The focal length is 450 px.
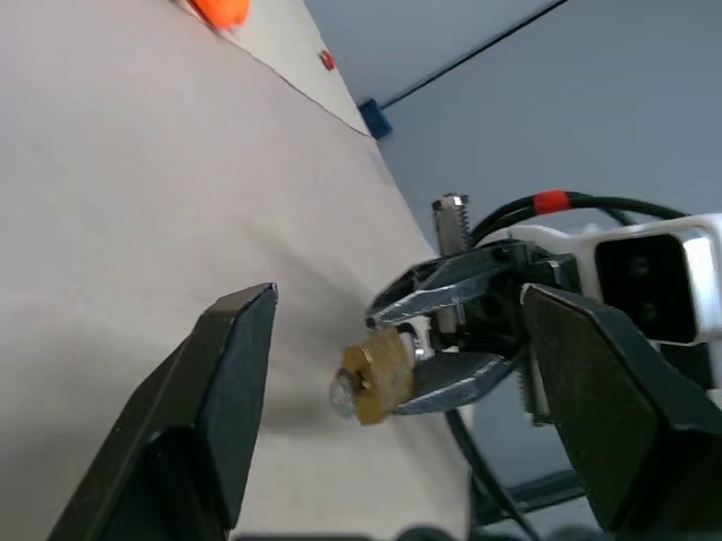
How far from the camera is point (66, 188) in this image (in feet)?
0.450

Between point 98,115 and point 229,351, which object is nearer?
point 229,351

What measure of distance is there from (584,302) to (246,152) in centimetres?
22.9

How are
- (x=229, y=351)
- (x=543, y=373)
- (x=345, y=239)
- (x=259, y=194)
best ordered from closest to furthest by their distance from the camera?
(x=229, y=351) < (x=543, y=373) < (x=259, y=194) < (x=345, y=239)

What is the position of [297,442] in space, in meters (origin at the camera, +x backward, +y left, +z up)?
(-0.181, 0.026, -0.070)

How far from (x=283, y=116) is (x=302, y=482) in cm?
29.1

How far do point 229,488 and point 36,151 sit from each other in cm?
12.3

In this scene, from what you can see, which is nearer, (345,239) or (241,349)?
(241,349)

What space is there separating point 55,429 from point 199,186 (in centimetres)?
12.9

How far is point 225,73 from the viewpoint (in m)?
0.301

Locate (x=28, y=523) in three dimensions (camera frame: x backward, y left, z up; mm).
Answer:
(-89, 67, -51)

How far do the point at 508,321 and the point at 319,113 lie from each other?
1.239 feet

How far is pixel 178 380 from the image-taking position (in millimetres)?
66

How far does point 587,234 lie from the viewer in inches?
7.21

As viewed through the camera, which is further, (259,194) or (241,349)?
(259,194)

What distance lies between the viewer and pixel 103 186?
152mm

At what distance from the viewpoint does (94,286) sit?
130 mm

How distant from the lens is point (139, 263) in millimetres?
150

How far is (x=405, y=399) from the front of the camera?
0.448 feet

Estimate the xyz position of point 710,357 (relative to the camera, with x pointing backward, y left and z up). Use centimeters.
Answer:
(-16.2, -12.8, -3.2)

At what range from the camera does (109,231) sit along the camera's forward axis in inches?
5.70

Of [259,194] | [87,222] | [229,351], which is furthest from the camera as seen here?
[259,194]
